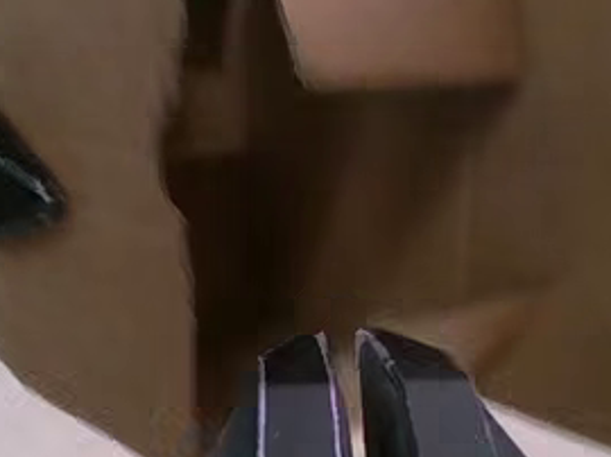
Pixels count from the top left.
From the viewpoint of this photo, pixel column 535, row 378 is 5.0 inches away.
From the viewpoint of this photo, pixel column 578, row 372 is 4.9 inches away.
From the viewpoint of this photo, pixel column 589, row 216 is 4.8 inches away.
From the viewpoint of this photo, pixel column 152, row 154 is 4.6 inches away.
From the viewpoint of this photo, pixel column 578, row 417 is 4.9 inches away.
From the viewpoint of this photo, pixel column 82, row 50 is 4.9 inches away.
